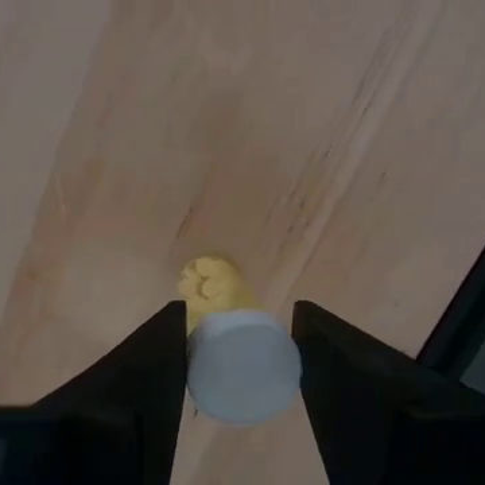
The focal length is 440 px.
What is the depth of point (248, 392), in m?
0.098
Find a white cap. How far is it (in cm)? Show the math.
Position in the image: (244, 354)
Edge pixels: (244, 310), (244, 423)
Size in the image = 423 − 310 = 113 px
Physical size ≈ 2.6 cm
Distance = focal length × physical size / size in the image = 440 × 2.6 / 113 = 10.1 cm
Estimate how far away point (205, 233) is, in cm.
15.4
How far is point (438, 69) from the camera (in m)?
0.141
